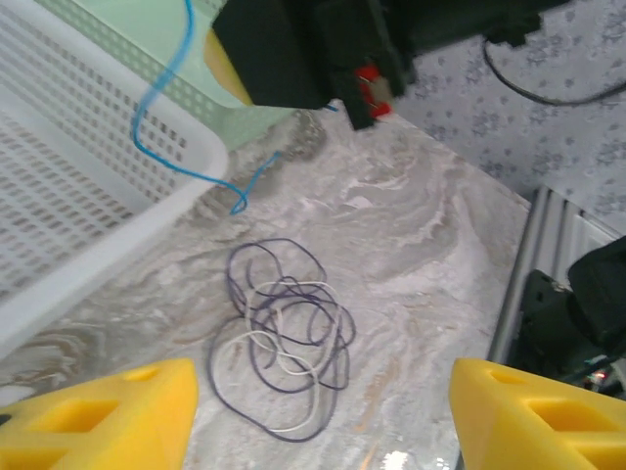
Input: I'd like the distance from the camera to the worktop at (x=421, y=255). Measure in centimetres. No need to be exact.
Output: 45 cm
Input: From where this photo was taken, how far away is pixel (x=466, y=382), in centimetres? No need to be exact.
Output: 8 cm
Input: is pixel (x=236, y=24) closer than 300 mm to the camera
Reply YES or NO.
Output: YES
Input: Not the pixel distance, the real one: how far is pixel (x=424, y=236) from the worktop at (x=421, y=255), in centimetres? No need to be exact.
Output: 3 cm
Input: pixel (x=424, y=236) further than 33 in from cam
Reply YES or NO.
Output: NO
